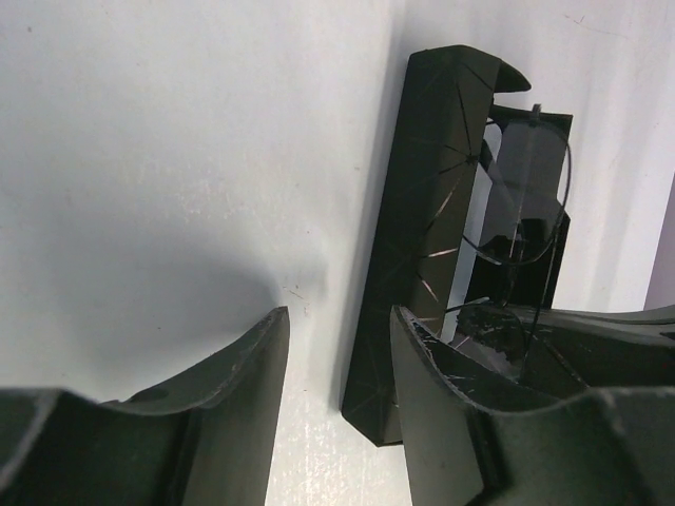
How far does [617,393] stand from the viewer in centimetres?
3.4

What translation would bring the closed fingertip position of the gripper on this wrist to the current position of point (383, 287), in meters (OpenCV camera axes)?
(0.019, -0.005, 0.021)

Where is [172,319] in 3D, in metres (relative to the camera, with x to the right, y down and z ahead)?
(-0.052, 0.019, 0.125)

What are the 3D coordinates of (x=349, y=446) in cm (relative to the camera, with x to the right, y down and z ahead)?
(0.4, 9.1, 19.6)

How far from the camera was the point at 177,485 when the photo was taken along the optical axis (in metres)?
0.059

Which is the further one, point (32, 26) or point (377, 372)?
point (377, 372)

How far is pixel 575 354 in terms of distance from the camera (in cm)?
17.3

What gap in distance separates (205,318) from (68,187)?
2.15 inches

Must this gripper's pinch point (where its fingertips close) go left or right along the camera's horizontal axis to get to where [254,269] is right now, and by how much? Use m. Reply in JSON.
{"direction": "left", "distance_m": 0.028}

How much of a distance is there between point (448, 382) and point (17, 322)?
0.102 m

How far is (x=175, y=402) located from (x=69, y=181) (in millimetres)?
68

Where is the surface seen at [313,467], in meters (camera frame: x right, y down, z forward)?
(-0.012, 0.094, 0.182)

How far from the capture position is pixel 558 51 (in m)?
0.249

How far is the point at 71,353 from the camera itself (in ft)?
0.357

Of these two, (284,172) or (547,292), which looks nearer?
(284,172)

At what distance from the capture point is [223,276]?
13.4cm

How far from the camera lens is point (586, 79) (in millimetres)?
285

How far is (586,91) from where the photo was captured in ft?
0.950

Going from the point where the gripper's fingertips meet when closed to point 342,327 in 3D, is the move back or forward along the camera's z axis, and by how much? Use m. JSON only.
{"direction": "forward", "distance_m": 0.026}

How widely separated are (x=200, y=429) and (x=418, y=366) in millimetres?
53

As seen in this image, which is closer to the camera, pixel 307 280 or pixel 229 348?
pixel 229 348

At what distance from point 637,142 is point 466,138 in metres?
0.336

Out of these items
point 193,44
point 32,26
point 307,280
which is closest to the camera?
point 32,26

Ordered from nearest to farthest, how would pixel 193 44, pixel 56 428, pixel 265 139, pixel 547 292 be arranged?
pixel 56 428
pixel 193 44
pixel 265 139
pixel 547 292

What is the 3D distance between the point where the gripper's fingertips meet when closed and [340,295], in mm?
22

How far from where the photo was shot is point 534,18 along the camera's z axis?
223 millimetres

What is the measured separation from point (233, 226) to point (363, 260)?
0.062 metres
